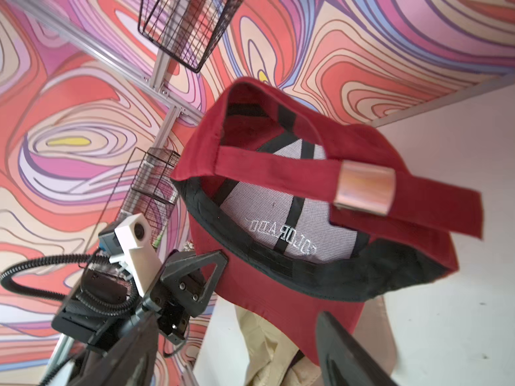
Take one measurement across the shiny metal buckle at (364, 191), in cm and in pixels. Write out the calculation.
Real size ≈ 1.8 cm
Edge pixels: (361, 210), (370, 164)
Size in pixels = √((370 − 361)² + (210 − 164)²) = 47 px
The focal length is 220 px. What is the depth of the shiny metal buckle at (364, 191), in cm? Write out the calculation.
Depth = focal length × real size / size in pixels = 220 × 1.8 / 47 = 8.4 cm
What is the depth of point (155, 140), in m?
0.717
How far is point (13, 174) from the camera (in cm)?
56.7
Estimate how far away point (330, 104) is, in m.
0.541
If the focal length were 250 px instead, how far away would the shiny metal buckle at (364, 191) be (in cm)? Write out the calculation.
Depth = focal length × real size / size in pixels = 250 × 1.8 / 47 = 9.6 cm
